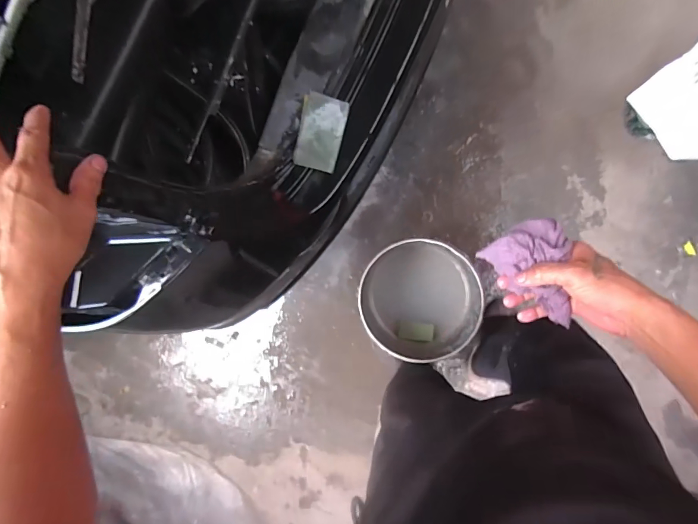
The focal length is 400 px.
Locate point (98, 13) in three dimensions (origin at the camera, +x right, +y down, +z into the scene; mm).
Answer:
(-396, -393, 626)

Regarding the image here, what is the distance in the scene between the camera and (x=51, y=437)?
0.293m

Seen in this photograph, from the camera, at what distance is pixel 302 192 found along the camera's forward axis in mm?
678

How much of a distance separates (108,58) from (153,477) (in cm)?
137.1

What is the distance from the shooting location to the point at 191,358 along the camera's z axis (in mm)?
1398

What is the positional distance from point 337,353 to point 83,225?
1.081 meters

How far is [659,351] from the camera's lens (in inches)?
14.33

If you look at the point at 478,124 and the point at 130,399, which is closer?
the point at 478,124

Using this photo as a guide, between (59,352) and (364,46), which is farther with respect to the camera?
(364,46)

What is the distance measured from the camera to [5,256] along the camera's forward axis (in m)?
0.311

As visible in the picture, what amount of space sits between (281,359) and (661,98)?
1328 mm

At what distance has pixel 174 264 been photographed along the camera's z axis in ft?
1.856

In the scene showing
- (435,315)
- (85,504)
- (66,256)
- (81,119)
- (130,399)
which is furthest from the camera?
(130,399)

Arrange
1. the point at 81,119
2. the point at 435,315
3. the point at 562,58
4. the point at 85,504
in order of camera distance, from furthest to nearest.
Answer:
the point at 562,58 → the point at 435,315 → the point at 81,119 → the point at 85,504

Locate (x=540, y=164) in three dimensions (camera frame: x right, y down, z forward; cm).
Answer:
(61.9, -31.6, 128.3)

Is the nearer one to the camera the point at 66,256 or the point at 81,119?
the point at 66,256

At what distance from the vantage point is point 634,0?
1142 millimetres

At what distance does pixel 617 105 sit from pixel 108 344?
1.856 meters

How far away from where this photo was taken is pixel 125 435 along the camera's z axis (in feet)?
4.627

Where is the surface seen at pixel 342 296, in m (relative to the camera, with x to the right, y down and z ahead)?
(-0.022, 0.118, 1.340)

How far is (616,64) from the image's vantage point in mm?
1183

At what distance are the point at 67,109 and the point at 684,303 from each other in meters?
1.571

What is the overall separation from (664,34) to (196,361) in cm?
176.5
